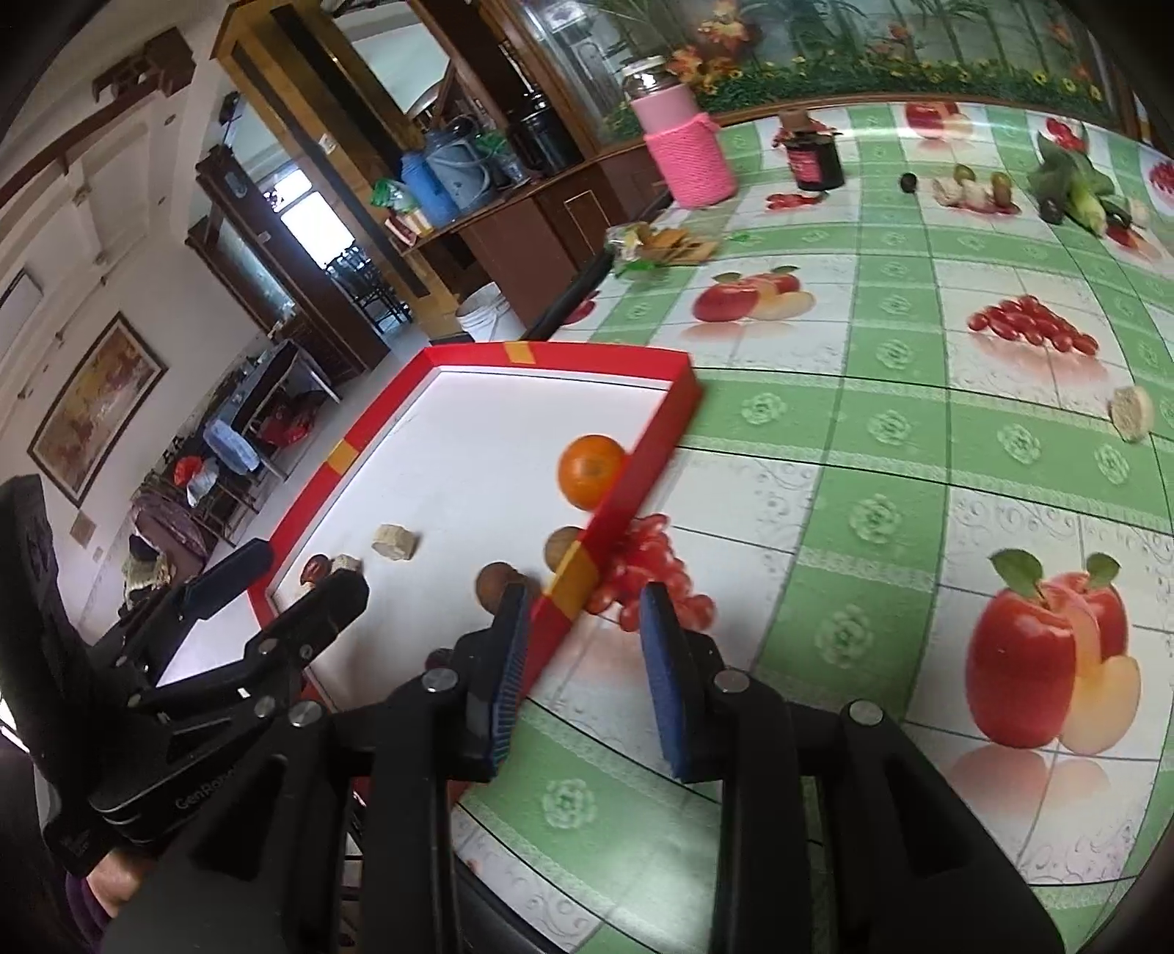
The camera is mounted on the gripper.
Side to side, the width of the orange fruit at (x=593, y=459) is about 1.0 inches.
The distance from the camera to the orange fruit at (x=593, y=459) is 7.7 inches.
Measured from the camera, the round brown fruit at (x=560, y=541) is 7.4 inches away.
